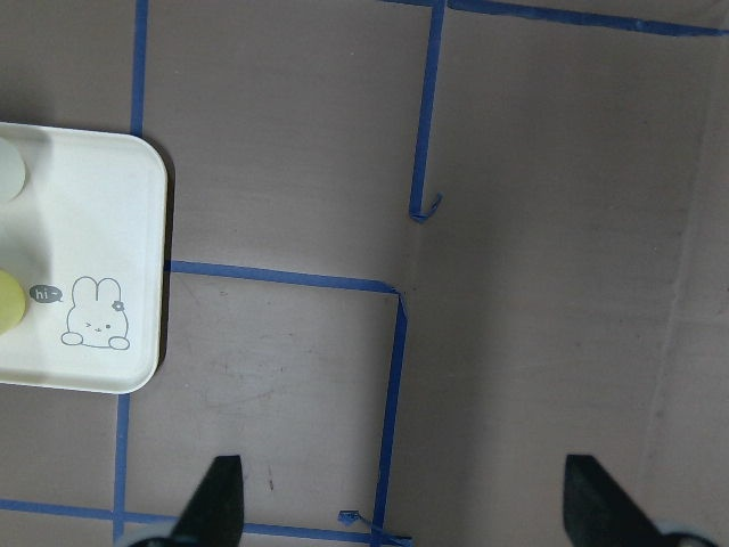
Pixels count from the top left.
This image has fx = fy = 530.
How much space is there between your fingertips and the cup @ (11,291)?
1) 22.8 centimetres 2) 42.0 centimetres
Answer: 2) 42.0 centimetres
